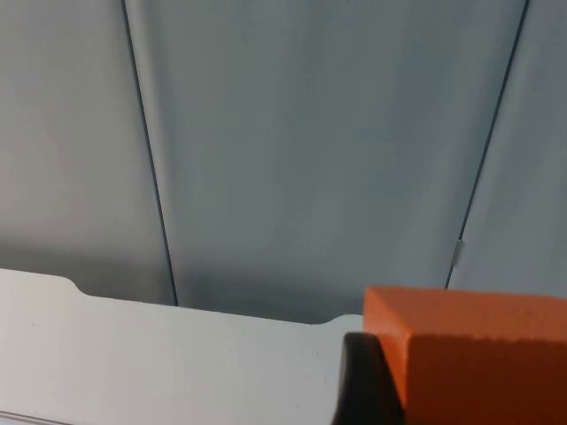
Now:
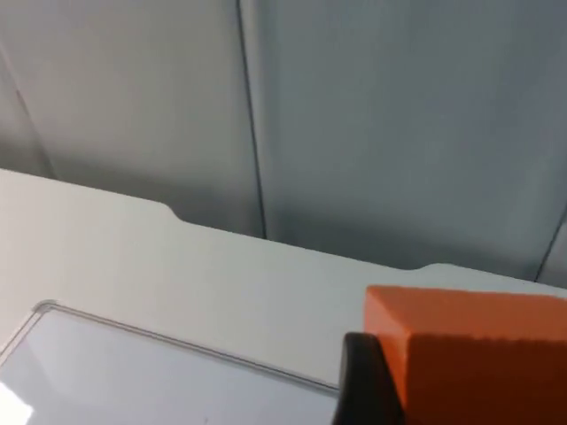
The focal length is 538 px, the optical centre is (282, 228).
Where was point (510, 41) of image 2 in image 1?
[385, 110]
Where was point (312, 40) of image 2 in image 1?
[206, 113]
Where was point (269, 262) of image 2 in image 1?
[180, 330]
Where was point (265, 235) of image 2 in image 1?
[177, 304]
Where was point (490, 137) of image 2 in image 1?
[378, 196]
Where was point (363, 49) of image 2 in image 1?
[255, 120]
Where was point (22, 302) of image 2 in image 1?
out of view
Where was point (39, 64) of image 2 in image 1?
out of view
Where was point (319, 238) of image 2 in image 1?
[231, 300]
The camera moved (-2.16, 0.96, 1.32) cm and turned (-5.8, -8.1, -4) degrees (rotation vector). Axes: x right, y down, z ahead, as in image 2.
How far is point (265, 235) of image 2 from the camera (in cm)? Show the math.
Match in image 1: (177, 304)
Lens distortion: small
With the camera's turn undone = (177, 304) rotated by (5.8, 8.1, 4) degrees = (252, 243)
Shift in x = 252 - 265 = -13 px
Pixels from centre = 252 - 282 = -30 px
Depth = (focal length * move right - pixels from centre * move ahead) / shift = (538 * (-2.16) - (-30) * 1.32) / (-13) = (-1162.08 - (-39.6)) / (-13) = -1122.48 / (-13) = 86.3 cm
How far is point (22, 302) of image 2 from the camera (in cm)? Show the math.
Match in image 1: out of view, so can't triangulate
Depth ~ 71.4 cm
